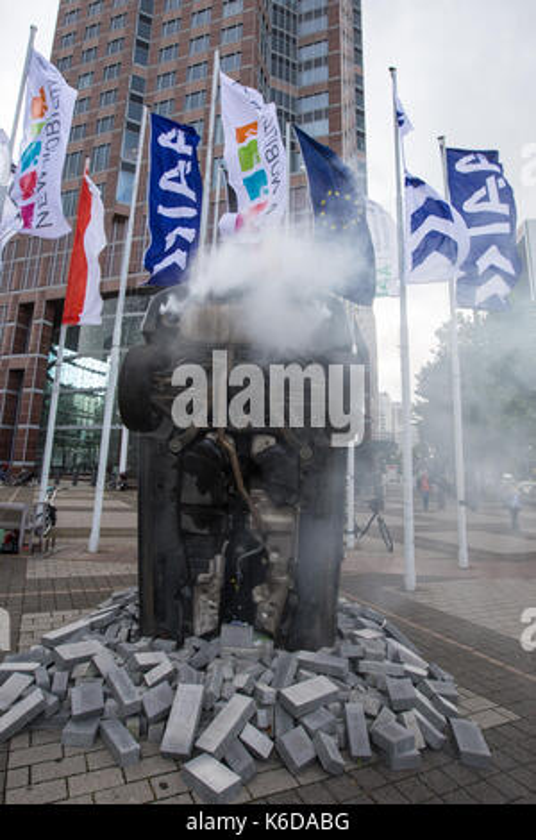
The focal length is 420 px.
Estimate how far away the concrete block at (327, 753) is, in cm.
241.0
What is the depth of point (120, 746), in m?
2.445
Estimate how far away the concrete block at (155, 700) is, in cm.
268.6
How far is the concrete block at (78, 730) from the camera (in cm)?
252.1
